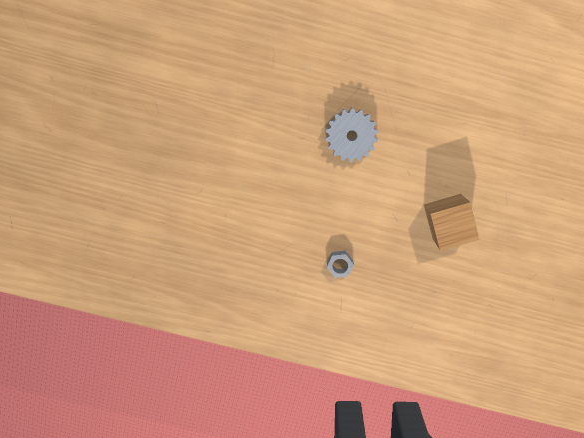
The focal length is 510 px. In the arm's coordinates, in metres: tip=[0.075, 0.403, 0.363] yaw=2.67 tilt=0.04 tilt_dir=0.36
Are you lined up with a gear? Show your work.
Gear: at (354, 144)
Spot straight below the gripper: (344, 175)
Offset right in the image ≈ 0.006 m
Offset up in the image ≈ 0.027 m
Image right, in the arm's axes = (cos(yaw), sin(yaw)) = (cos(2.67), sin(2.67)) = (-0.891, 0.454)
Image up, in the arm's axes = (-sin(yaw), cos(yaw)) = (-0.454, -0.891)
Move = offset right × image right + offset up × image up = 0.006 × (-0.891, 0.454) + 0.027 × (-0.454, -0.891) = (-0.018, -0.021) m
Goal = tip + move = (0.075, 0.403) + (-0.018, -0.021) = (0.057, 0.382) m
Length of the move = √((-0.018)² + (-0.021)²) = 0.028 m
Lined up (within 0.02 m)? 0.028 ≥ 0.02, so no
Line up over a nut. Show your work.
Nut: at (340, 271)
Spot straight below the gripper: (344, 175)
Offset right in the image ≈ -0.001 m
Offset up in the image ≈ -0.078 m
Image right, in the arm's axes = (cos(yaw), sin(yaw)) = (cos(2.67), sin(2.67)) = (-0.891, 0.454)
Image up, in the arm's axes = (-sin(yaw), cos(yaw)) = (-0.454, -0.891)
Move = offset right × image right + offset up × image up = -0.001 × (-0.891, 0.454) + (-0.078) × (-0.454, -0.891) = (0.036, 0.069) m
Goal = tip + move = (0.075, 0.403) + (0.036, 0.069) = (0.111, 0.472) m
Length of the move = √(0.036² + 0.069²) = 0.078 m
Already lined up (within 0.02 m)? 0.078 ≥ 0.02, so no
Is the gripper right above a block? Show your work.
Block: at (451, 222)
Spot straight below the gripper: (344, 175)
Offset right in the image ≈ 0.080 m
Offset up in the image ≈ -0.028 m
Image right, in the arm's axes = (cos(yaw), sin(yaw)) = (cos(2.67), sin(2.67)) = (-0.891, 0.454)
Image up, in the arm's axes = (-sin(yaw), cos(yaw)) = (-0.454, -0.891)
Move = offset right × image right + offset up × image up = 0.080 × (-0.891, 0.454) + (-0.028) × (-0.454, -0.891) = (-0.059, 0.061) m
Goal = tip + move = (0.075, 0.403) + (-0.059, 0.061) = (0.016, 0.464) m
Length of the move = √((-0.059)² + 0.061²) = 0.085 m
Lined up (within 0.02 m)? 0.085 ≥ 0.02, so no
